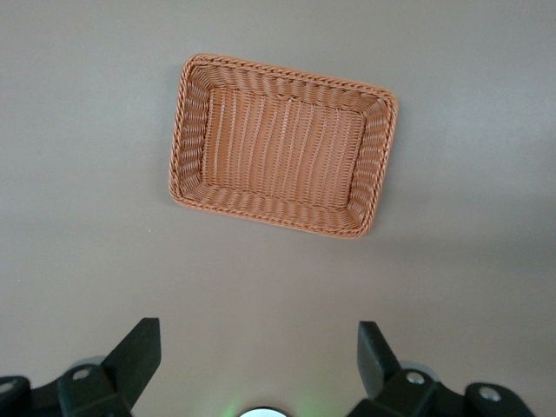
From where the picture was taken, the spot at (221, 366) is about 68cm away.
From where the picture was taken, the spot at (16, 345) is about 70cm away.
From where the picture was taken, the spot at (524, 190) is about 59cm away.
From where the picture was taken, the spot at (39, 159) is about 62cm away.
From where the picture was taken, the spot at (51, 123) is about 61cm away.
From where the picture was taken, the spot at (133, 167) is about 62cm away.
